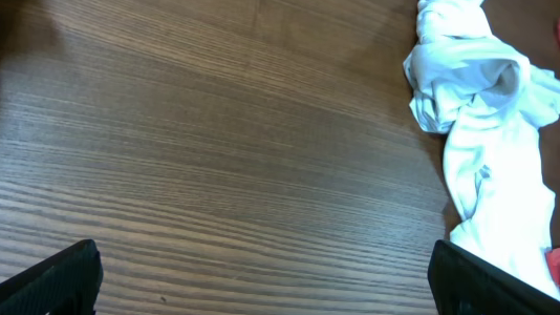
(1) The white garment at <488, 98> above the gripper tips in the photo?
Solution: yes
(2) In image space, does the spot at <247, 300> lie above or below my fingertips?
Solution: below
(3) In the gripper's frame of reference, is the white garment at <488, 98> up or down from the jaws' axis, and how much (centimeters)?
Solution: 5.8 centimeters down
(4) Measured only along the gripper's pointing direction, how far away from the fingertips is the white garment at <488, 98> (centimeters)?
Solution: approx. 29.4 centimeters
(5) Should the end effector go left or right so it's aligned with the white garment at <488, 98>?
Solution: right
